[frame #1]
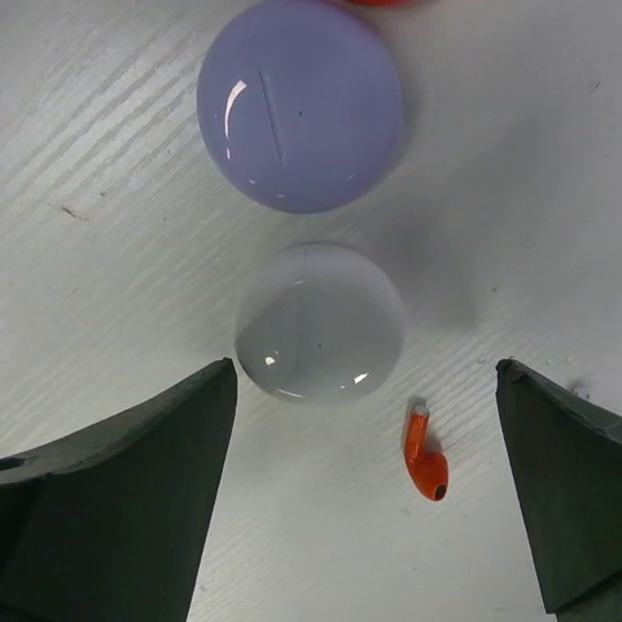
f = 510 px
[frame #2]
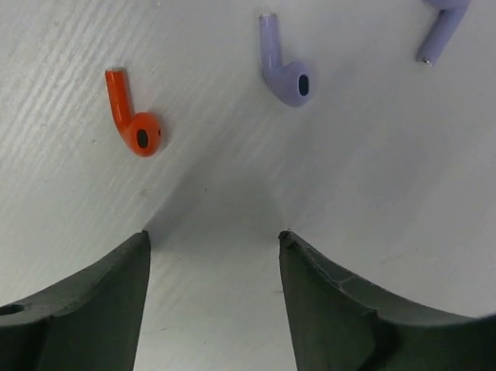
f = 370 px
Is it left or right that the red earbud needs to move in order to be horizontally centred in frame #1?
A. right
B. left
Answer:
B
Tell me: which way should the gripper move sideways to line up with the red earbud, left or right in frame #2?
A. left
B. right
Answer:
A
